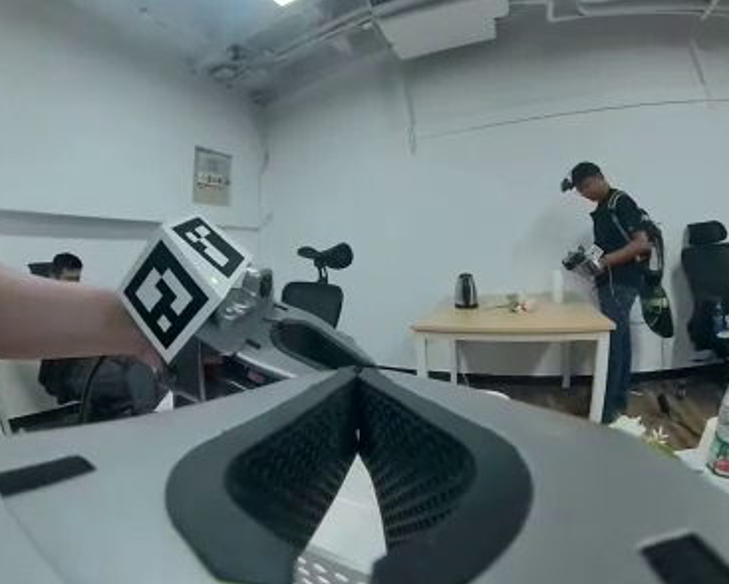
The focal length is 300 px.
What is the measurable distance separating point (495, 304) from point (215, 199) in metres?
2.758

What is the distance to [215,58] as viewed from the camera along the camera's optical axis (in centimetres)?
214.8

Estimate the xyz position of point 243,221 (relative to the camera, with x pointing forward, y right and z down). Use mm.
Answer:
(3165, -1369, -761)

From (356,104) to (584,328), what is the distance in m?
2.697

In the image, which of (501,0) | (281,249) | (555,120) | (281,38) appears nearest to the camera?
(501,0)

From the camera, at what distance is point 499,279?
2.299 meters

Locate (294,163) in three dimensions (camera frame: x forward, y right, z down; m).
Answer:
(3.049, -0.775, -1.395)

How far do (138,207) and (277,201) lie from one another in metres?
1.504

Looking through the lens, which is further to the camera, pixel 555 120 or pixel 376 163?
pixel 376 163

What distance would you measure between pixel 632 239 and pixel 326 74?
3.097m

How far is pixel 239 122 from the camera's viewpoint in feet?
9.525

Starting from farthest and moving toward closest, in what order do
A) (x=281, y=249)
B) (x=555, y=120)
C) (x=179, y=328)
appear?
(x=281, y=249) → (x=555, y=120) → (x=179, y=328)

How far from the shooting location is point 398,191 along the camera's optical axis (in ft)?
8.390

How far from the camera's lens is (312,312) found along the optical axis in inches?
56.61

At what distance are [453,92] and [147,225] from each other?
2954 mm

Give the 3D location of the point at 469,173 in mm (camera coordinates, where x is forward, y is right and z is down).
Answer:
(2264, 879, -949)

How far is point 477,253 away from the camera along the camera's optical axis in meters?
2.346

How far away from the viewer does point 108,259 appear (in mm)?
1973

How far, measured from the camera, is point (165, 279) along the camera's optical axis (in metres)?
0.167

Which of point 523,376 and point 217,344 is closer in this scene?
point 217,344

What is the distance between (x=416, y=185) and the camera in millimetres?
2479

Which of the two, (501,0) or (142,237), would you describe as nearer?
(501,0)

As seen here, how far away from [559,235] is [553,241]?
2.55 inches
